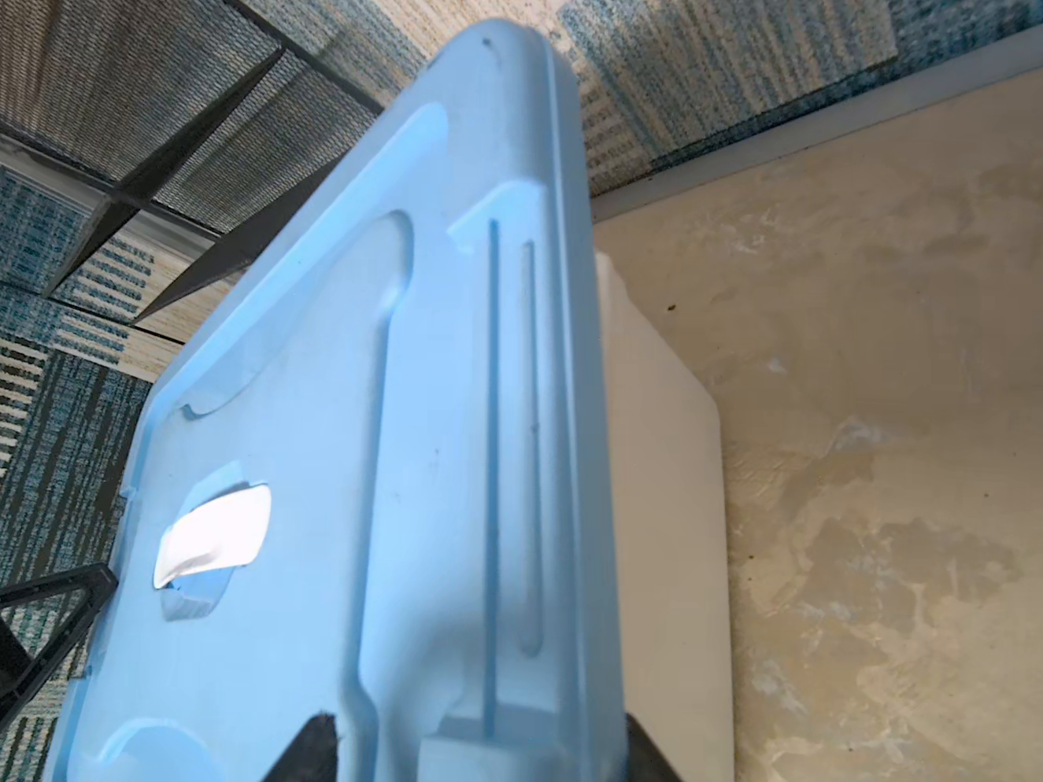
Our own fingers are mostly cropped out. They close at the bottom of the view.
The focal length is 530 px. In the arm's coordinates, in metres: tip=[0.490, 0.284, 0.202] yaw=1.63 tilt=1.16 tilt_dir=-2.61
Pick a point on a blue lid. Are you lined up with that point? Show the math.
Blue lid: at (386, 383)
Spot straight below the gripper: (463, 751)
Gap right in the picture ≈ -0.018 m
Gap up in the picture ≈ 0.076 m
Picture right, in the arm's axes = (cos(yaw), sin(yaw)) = (cos(1.63), sin(1.63)) = (-0.059, 0.998)
Picture up, in the arm's axes = (-sin(yaw), cos(yaw)) = (-0.998, -0.059)
Move = gap right × picture right + gap up × picture up = -0.018 × (-0.059, 0.998) + 0.076 × (-0.998, -0.059) = (-0.075, -0.022) m
New position = tip + move = (0.490, 0.284) + (-0.075, -0.022) = (0.415, 0.262) m
Distance to move = √((-0.075)² + (-0.022)²) = 0.078 m
Lined up (within 0.02 m)? 0.078 ≥ 0.02, so no
